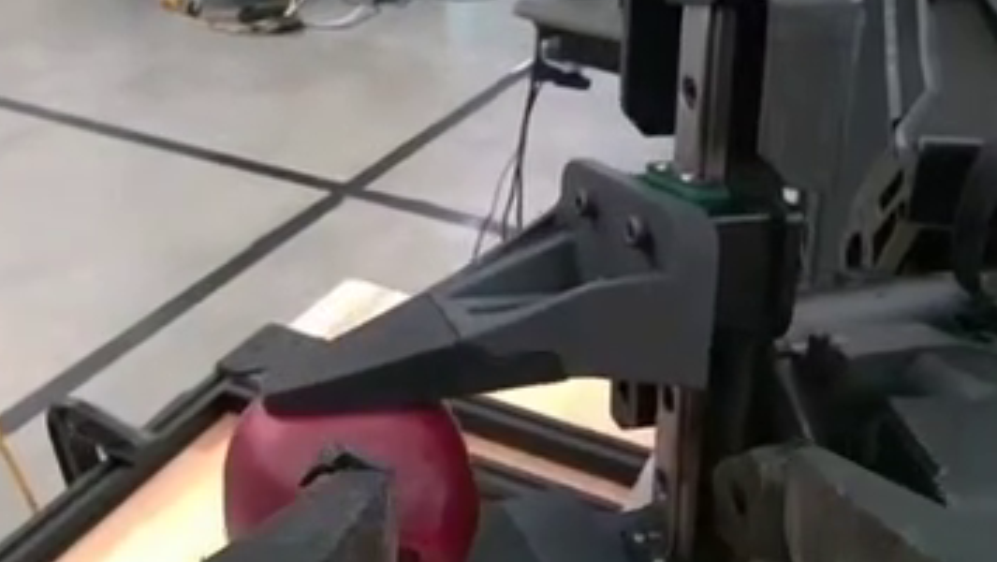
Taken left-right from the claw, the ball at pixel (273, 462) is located 5 cm to the left.
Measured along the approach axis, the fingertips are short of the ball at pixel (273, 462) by 4 cm.
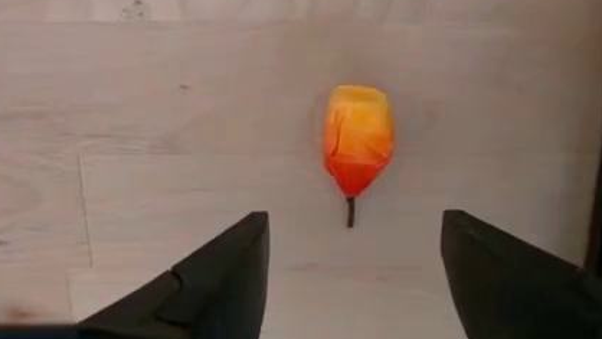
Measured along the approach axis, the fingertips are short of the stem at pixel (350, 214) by 6 cm.
